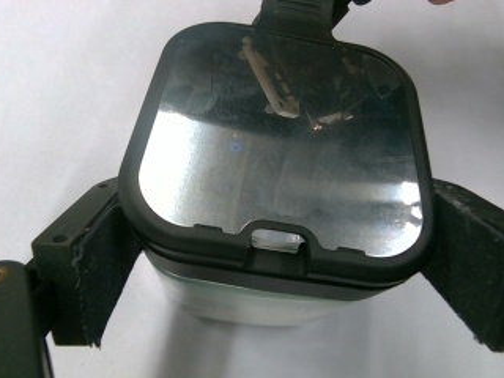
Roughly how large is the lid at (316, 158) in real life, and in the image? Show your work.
True size ~ 7.1 cm
Edge pixels: (136, 127), (429, 178)
Apparent size = sqrt((429 - 136)**2 + (178 - 127)**2) = 297 px
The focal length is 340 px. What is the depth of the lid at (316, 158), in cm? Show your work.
Depth = focal length * true size / apparent size = 340 * 7.1 / 297 = 8.1 cm
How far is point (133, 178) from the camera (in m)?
0.076
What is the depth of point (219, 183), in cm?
7.7
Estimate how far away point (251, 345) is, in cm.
14.2
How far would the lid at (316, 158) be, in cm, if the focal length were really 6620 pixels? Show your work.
Depth = focal length * true size / apparent size = 6620 * 7.1 / 297 = 158.3 cm
